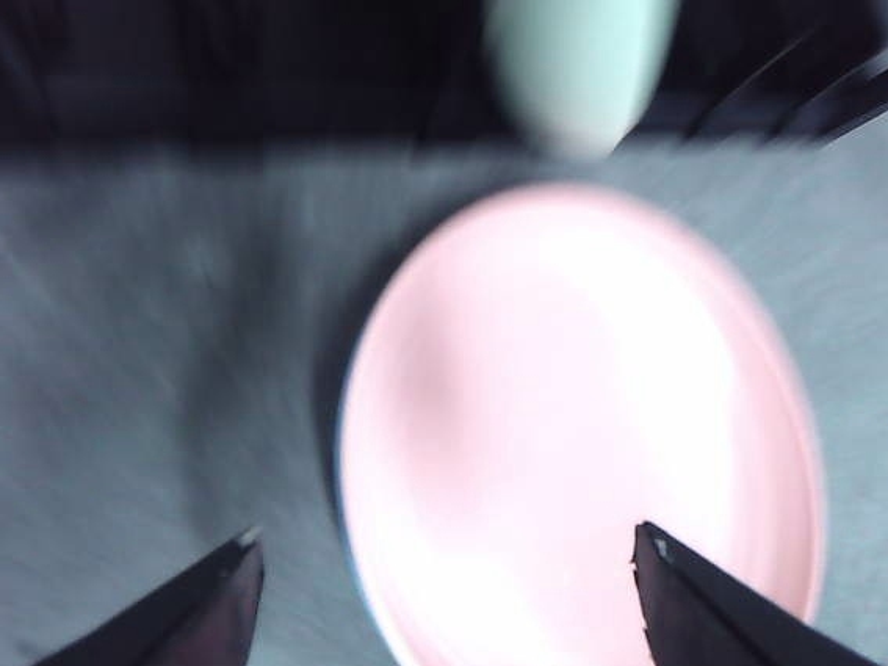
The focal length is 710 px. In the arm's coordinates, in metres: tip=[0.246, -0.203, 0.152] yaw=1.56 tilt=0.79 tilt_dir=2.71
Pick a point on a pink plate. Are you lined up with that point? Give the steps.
Pink plate: pixel (580, 455)
Where the gripper would land if lowered vertically: (305, 589)
Error right in the picture ≈ 0.102 m
Error up in the picture ≈ 0.052 m
Picture right, in the arm's axes = (cos(yaw), sin(yaw)) = (cos(1.56), sin(1.56)) = (0.011, 1.000)
Picture up, in the arm's axes = (-sin(yaw), cos(yaw)) = (-1.000, 0.011)
Move = error right × picture right + error up × picture up = 0.102 × (0.011, 1.000) + 0.052 × (-1.000, 0.011) = (-0.051, 0.103) m
Target = tip + move = (0.246, -0.203) + (-0.051, 0.103) = (0.195, -0.100) m
Length of the move = √((-0.051)² + 0.103²) = 0.115 m
Lined up (within 0.02 m)? 0.115 ≥ 0.02, so no
